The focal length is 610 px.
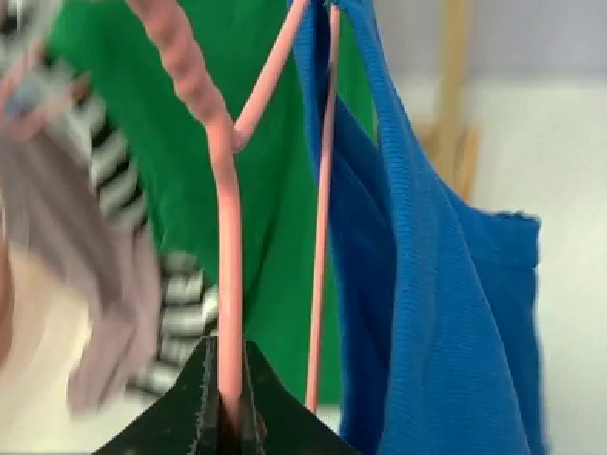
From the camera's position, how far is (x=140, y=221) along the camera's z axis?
0.577 meters

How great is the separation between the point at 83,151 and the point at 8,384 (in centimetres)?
36.0

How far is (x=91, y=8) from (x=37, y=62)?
0.076 meters

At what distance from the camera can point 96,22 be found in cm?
39.0

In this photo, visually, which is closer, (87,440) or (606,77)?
(87,440)

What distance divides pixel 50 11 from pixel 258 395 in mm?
406

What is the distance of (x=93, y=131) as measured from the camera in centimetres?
48.8

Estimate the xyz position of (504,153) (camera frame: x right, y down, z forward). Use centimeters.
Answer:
(24.4, -8.9, 77.9)

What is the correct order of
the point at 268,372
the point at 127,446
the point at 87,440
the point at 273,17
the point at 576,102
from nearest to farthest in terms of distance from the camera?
the point at 127,446 < the point at 268,372 < the point at 273,17 < the point at 87,440 < the point at 576,102

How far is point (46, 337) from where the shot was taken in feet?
2.365

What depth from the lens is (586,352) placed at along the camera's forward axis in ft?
2.034

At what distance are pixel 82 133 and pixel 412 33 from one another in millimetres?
506

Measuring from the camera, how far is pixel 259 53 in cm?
49.3

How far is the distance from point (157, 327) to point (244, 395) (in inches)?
23.07

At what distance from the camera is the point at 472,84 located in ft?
2.809

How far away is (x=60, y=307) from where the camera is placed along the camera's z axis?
2.439ft

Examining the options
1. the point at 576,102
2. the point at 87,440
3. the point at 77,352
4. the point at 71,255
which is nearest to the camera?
the point at 71,255

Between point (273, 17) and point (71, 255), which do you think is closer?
point (273, 17)

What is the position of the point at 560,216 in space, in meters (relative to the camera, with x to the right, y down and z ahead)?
(0.286, -0.011, 0.715)

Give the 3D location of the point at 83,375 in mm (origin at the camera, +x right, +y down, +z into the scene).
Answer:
(-252, 170, 662)

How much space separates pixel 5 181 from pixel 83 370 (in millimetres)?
270

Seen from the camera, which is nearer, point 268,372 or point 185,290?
point 268,372

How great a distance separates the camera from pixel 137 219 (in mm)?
572
